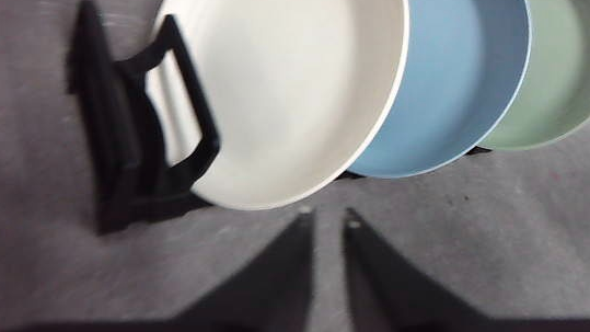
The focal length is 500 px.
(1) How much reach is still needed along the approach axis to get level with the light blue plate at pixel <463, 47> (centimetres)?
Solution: Roughly 25.8 cm.
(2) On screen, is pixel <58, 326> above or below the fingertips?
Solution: Below.
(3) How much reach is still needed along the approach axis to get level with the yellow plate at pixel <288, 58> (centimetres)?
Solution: Roughly 21.6 cm.
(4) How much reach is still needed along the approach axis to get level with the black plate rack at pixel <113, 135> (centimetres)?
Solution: Roughly 12.9 cm.
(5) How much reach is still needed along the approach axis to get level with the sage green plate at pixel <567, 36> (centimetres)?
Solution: Roughly 35.6 cm.
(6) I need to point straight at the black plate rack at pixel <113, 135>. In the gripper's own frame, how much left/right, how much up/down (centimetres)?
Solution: 11.3 cm left; 2.5 cm down.
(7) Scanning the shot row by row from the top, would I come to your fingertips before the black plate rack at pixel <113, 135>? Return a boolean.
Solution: False.
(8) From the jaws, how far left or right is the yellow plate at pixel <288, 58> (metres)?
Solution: 0.028 m left.
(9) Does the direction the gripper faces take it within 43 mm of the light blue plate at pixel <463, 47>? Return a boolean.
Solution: False
